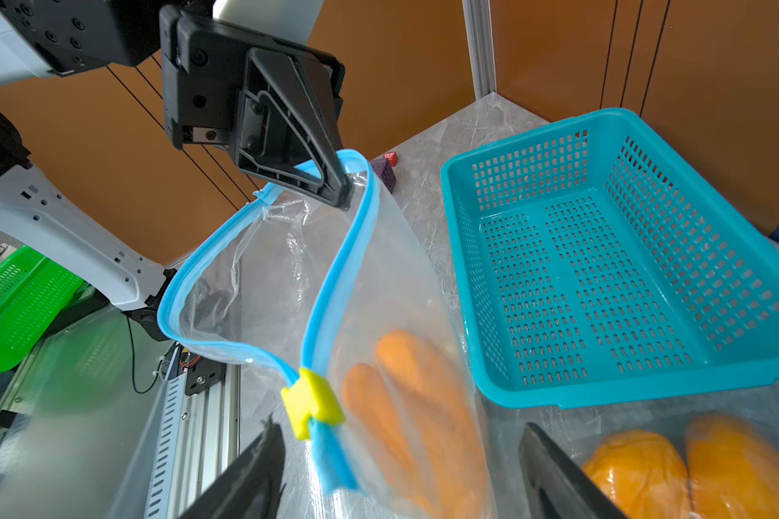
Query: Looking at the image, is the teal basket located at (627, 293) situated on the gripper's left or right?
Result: Right, as far as I can tell.
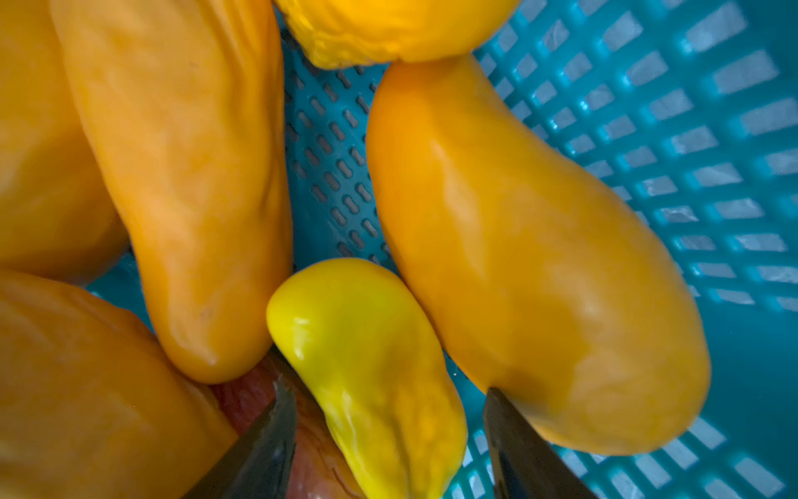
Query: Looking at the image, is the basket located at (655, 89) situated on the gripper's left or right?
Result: Right, as far as I can tell.
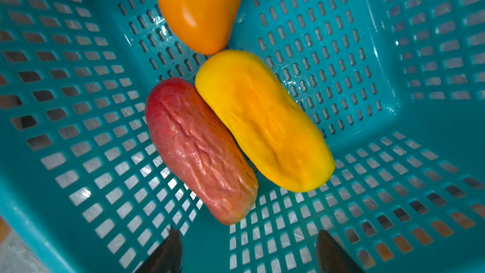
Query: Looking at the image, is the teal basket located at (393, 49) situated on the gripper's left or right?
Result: Right, as far as I can tell.
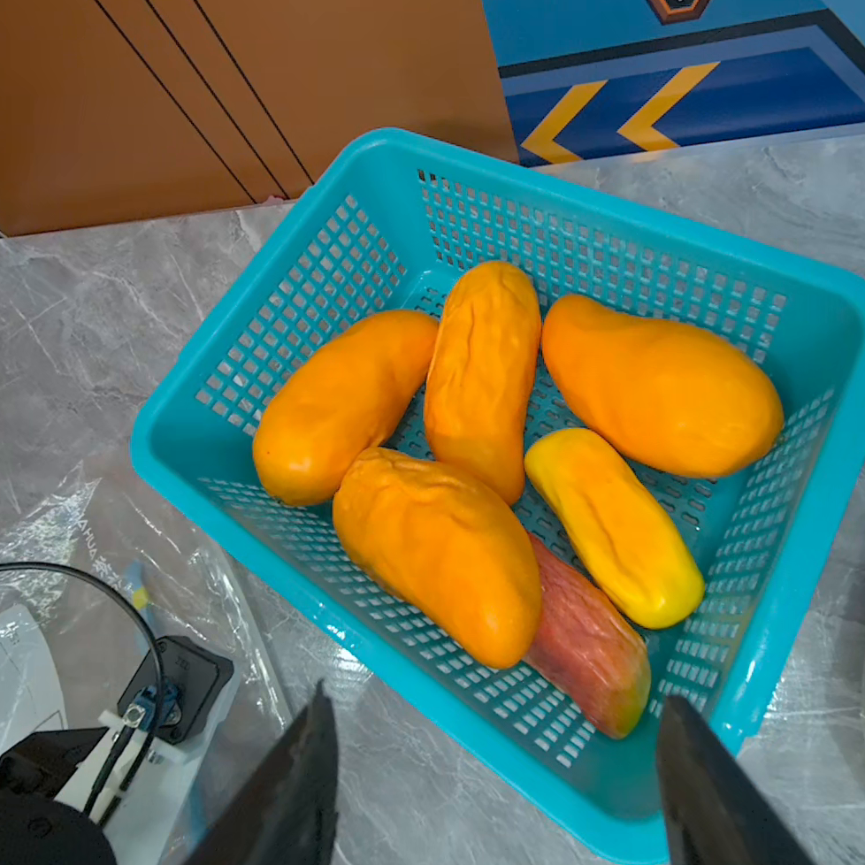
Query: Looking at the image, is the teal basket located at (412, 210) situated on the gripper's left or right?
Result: Left, as far as I can tell.
